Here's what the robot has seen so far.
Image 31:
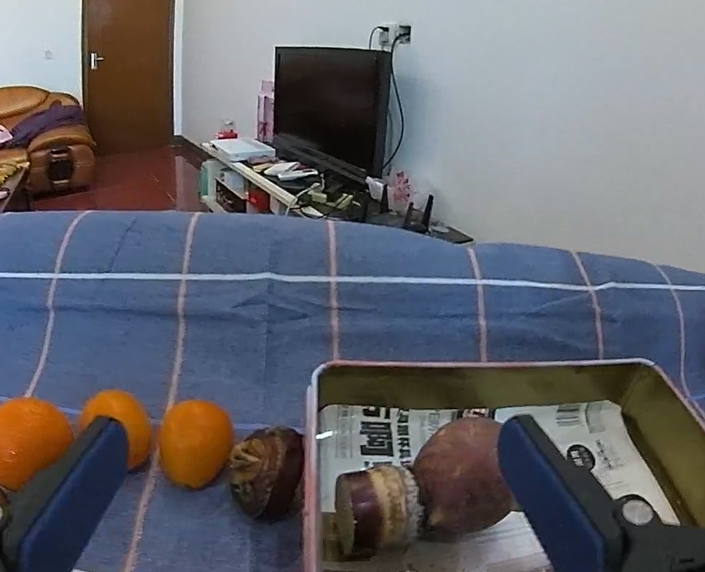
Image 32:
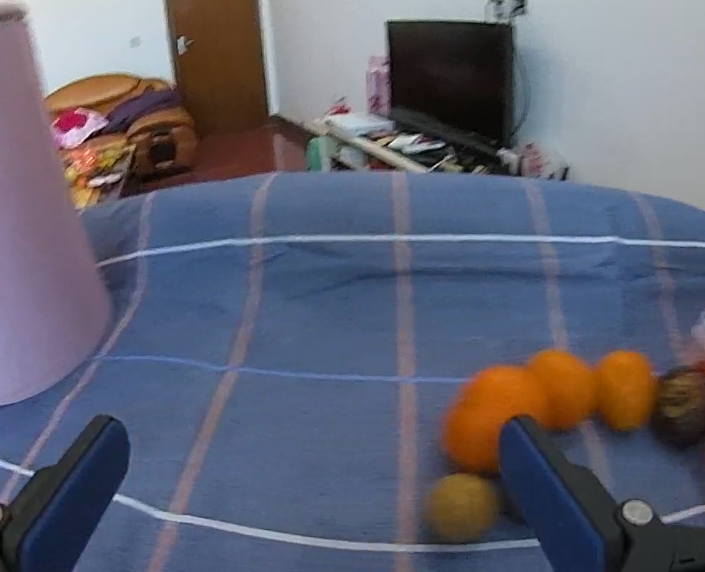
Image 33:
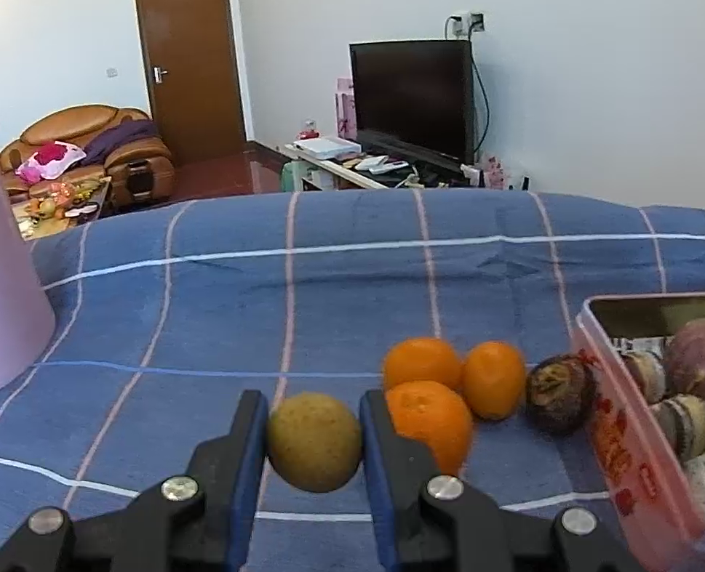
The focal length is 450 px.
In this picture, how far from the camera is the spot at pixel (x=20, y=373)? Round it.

About 0.24 meters

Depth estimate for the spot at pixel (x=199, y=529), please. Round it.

About 0.07 meters

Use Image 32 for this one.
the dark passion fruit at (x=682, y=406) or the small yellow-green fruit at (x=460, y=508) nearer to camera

The small yellow-green fruit

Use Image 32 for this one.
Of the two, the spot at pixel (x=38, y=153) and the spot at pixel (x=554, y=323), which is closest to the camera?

The spot at pixel (x=38, y=153)

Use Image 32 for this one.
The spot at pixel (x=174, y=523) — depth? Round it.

About 0.15 meters

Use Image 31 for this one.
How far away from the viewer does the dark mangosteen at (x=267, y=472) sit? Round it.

About 0.16 meters

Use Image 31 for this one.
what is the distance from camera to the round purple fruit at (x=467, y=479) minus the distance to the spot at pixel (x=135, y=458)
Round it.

About -0.02 meters

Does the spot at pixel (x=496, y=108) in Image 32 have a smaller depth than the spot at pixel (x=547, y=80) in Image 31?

No

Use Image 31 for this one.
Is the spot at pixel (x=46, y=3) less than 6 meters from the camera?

Yes

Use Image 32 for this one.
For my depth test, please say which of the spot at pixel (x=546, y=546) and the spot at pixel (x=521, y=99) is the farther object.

The spot at pixel (x=521, y=99)

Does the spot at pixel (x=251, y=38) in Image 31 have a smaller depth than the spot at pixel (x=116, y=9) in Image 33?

Yes

